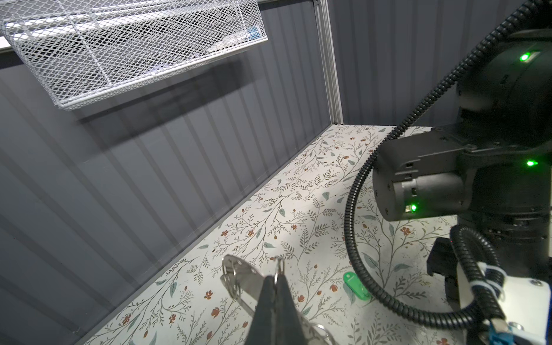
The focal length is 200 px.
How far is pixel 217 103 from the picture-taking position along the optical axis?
52.8 centimetres

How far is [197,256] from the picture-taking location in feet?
1.543

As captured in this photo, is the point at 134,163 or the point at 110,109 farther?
the point at 134,163

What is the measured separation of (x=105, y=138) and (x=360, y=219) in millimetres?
533

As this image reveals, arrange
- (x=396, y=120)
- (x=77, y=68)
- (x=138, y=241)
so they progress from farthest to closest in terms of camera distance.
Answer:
(x=396, y=120) → (x=138, y=241) → (x=77, y=68)

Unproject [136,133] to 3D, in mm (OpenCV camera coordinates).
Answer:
(-294, -76, 418)

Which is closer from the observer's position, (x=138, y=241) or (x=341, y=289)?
(x=341, y=289)

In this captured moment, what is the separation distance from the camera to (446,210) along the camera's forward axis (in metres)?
0.165

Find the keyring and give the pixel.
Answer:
[240, 279]

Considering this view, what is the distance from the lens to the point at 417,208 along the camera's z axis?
166 mm

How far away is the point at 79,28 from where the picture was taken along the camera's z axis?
0.270m

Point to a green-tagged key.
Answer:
(354, 285)

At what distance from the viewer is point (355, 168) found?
22.15 inches

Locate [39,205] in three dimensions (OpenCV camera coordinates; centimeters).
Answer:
(-41.0, 5.3, 34.1)

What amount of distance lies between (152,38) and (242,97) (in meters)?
0.265

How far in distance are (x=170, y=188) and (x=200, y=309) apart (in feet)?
0.862

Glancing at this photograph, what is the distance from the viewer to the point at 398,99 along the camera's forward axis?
0.706m

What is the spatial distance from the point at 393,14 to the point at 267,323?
0.803 metres

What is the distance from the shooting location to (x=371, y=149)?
61.1cm
